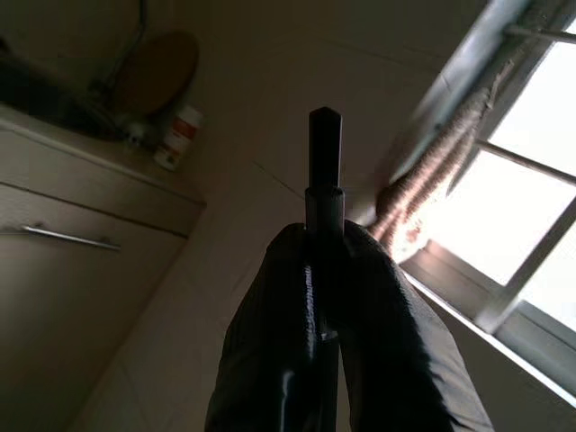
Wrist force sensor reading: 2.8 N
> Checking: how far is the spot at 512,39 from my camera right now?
Roughly 0.526 metres from the viewpoint.
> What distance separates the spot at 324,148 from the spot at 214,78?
Approximately 0.818 metres.
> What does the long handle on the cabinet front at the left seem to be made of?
Shiny metal
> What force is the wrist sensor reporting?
2.8 N
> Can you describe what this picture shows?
A tilted, dim view of a room with a dark gripper in front, a counter with a small bottle and a round board on the left, and a bright barred window with a cloth hanging by it on the right.
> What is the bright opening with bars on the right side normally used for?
Letting in light and air
